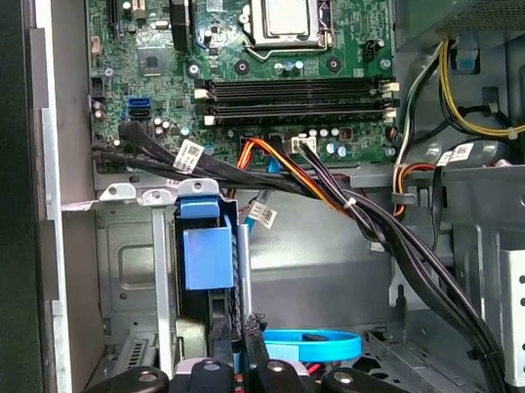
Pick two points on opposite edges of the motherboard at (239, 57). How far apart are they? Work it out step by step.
Physical span ≈ 24.4 cm
Endpoints: (90, 57), (390, 57)
Apparent span = 390 - 90 = 300 px
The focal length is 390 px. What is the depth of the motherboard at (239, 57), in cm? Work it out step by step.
Distance = focal length · physical span / apparent span = 390 · 24.4 / 300 = 31.7 cm
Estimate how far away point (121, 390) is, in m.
0.10
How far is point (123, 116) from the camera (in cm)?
29.9
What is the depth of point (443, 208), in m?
0.26
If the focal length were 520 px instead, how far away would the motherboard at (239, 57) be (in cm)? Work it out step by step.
Distance = focal length · physical span / apparent span = 520 · 24.4 / 300 = 42.3 cm
